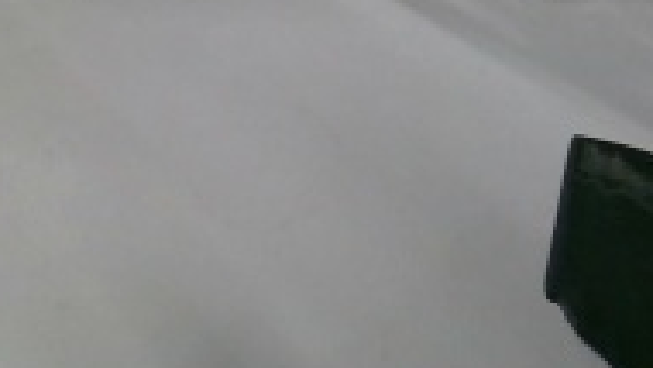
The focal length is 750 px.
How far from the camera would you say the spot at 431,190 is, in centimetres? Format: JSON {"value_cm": 18.5}
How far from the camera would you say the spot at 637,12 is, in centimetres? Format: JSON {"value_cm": 21.4}
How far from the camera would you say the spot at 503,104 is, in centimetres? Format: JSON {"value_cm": 19.9}
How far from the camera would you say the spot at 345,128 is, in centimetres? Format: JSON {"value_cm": 19.7}
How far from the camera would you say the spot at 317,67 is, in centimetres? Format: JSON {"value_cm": 21.0}
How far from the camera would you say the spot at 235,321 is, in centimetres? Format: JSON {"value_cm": 16.8}
